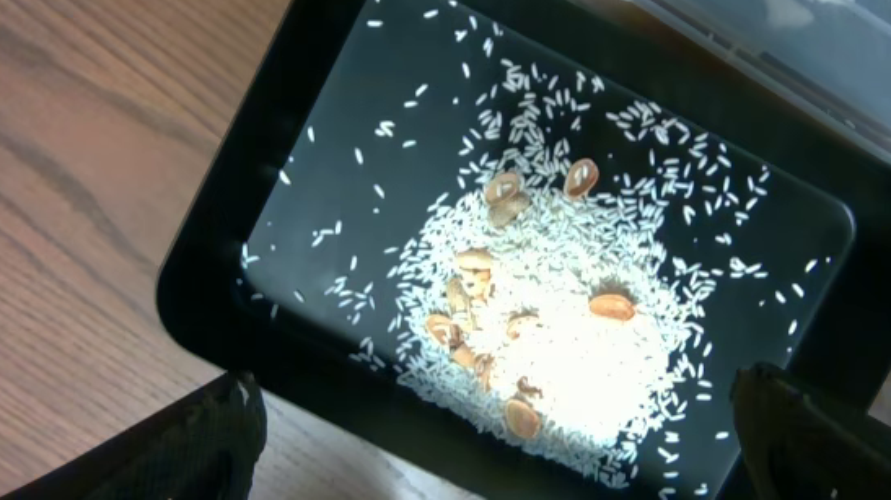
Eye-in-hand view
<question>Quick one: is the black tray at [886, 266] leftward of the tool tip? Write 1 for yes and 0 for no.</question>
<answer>0</answer>
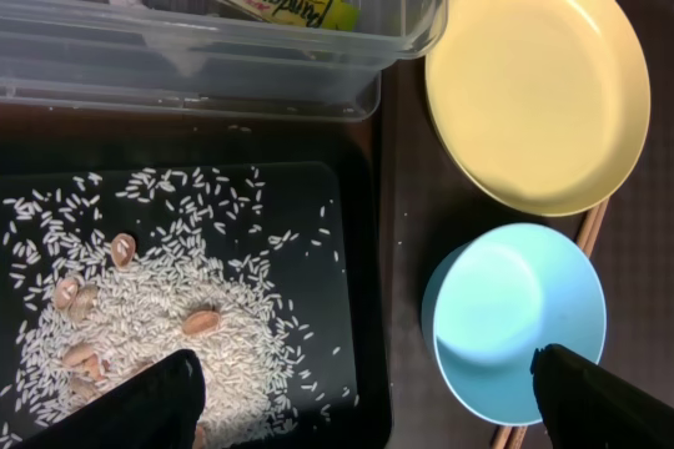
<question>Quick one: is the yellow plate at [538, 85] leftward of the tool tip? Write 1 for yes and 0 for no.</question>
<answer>0</answer>
